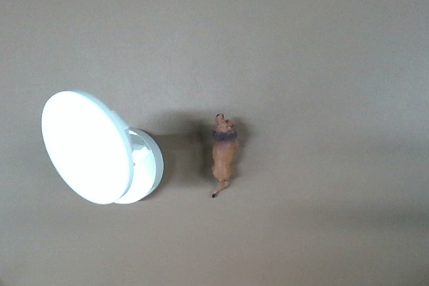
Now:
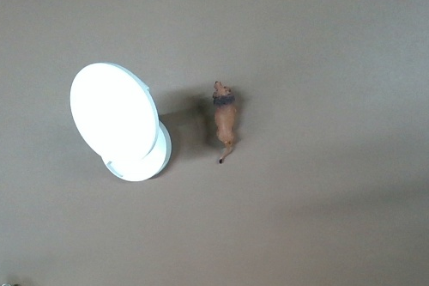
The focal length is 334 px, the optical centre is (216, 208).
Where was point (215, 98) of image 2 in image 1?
[214, 132]
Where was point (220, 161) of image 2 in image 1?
[213, 196]
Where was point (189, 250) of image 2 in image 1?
[167, 280]
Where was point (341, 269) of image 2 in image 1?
out of view
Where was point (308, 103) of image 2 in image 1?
[319, 148]
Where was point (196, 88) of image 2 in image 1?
[198, 111]
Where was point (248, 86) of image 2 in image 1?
[256, 119]
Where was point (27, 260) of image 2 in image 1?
[0, 261]
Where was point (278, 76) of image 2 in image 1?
[291, 113]
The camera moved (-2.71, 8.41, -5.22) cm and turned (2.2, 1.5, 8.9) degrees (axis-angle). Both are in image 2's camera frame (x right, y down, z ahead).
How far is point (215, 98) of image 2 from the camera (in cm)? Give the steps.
Same point in image 1: (214, 132)
Lens distortion: small
With the camera's turn undone = (214, 132) rotated by (-2.2, -1.5, -8.9) degrees = (195, 147)
Parallax in y = 147 - 98 = 49 px
Pixels from centre = 147 - 208 = -61 px
Depth = (focal length * move down - pixels from centre * move ahead) / parallax = (334 * 8.41 - (-61) * (-5.22)) / 49 = (2808.94 - 318.42) / 49 = 2490.52 / 49 = 50.8 cm
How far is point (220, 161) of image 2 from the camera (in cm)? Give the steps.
Same point in image 1: (213, 196)
Lens distortion: small
With the camera's turn undone = (213, 196) rotated by (-2.2, -1.5, -8.9) degrees = (203, 210)
Parallax in y = 210 - 161 = 49 px
Pixels from centre = 210 - 208 = 2 px
Depth = (focal length * move down - pixels from centre * move ahead) / parallax = (334 * 8.41 - 2 * (-5.22)) / 49 = (2808.94 - (-10.44)) / 49 = 2819.38 / 49 = 57.5 cm
